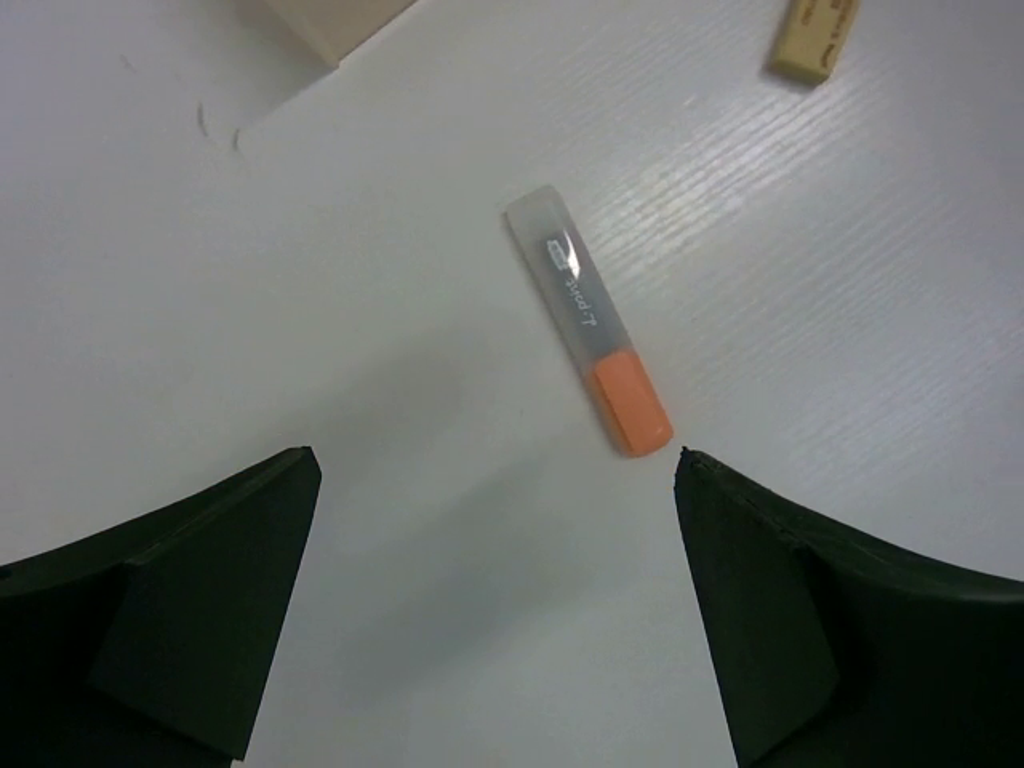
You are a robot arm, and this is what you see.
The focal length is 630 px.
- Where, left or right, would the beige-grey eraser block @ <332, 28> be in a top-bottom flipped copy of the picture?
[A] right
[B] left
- B
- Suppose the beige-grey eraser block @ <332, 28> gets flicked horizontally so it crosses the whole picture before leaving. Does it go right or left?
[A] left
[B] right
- B
